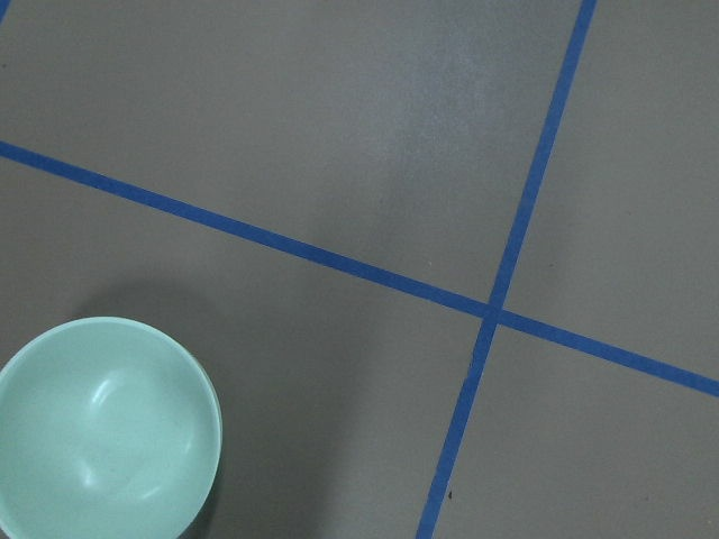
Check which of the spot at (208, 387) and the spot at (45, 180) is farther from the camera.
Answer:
spot at (45, 180)
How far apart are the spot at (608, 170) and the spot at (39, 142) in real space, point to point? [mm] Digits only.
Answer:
390
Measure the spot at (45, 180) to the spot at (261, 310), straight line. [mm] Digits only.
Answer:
174
